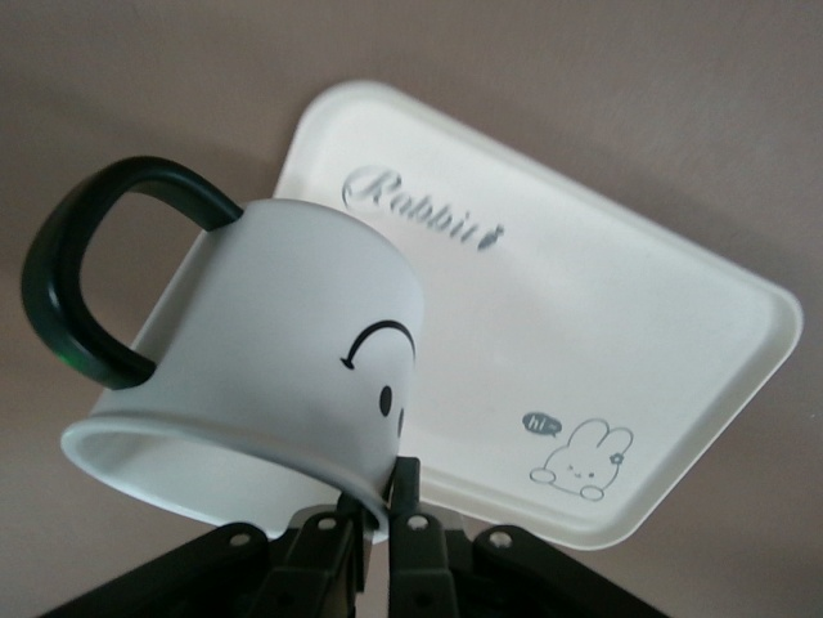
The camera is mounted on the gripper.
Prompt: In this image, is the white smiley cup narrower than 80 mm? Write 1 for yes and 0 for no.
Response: 0

